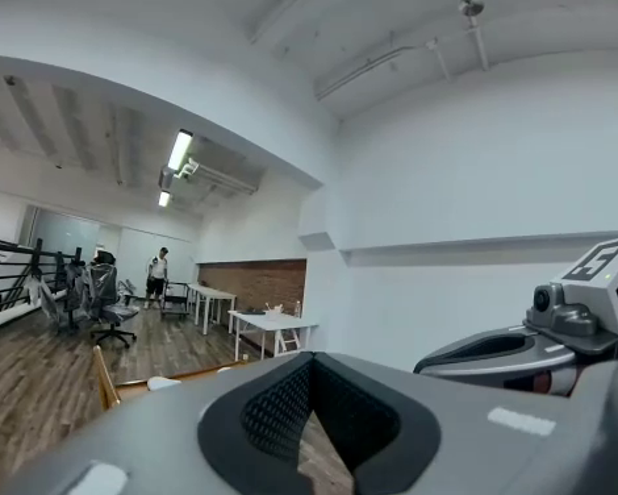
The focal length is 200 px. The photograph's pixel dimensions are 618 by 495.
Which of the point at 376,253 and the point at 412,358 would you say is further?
the point at 376,253

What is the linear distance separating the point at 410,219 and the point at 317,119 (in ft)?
4.844

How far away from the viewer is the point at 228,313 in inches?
153.00

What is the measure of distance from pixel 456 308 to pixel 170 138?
15.663ft

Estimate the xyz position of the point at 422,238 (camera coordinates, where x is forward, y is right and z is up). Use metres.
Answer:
(1.353, 0.842, 0.070)

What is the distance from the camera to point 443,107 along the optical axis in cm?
134.5

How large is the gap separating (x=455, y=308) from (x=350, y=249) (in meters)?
1.008

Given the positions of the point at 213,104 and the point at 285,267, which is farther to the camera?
the point at 285,267

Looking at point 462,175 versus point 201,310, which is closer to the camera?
point 462,175

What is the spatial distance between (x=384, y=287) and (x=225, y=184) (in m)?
3.320

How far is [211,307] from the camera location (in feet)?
14.752

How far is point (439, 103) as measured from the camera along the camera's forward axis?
1375 mm

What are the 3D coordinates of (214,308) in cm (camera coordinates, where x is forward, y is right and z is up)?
(438.5, -226.7, -145.5)

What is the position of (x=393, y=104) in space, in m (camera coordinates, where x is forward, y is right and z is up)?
(1.734, 0.870, 1.495)

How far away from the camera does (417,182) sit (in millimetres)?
1456

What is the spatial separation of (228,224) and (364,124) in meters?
3.511

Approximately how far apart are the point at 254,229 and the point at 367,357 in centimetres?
263.2

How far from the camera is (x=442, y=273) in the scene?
4.346ft

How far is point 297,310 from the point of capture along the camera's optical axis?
2007 mm

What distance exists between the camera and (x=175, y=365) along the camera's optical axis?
1841 millimetres

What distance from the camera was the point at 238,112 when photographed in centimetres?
134.8

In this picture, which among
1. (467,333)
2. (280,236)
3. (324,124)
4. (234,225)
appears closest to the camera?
(467,333)

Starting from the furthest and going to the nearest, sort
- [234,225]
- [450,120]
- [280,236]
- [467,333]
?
[234,225] → [280,236] → [450,120] → [467,333]
